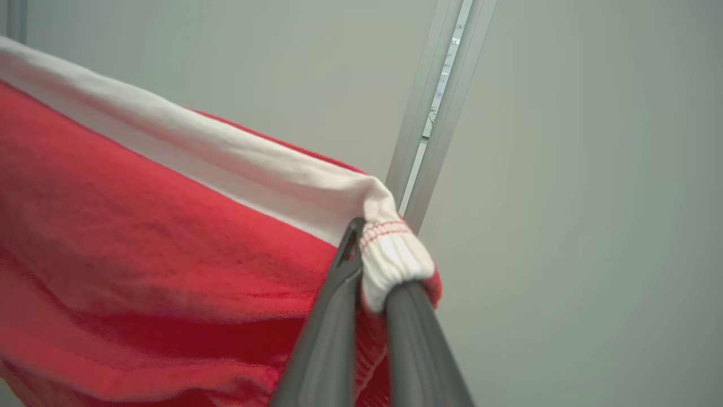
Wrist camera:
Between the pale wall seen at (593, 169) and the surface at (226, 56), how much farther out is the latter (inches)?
approx. 4.0 in
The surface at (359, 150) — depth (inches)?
approx. 19.1 in
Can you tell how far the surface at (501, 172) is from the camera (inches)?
approx. 17.4 in
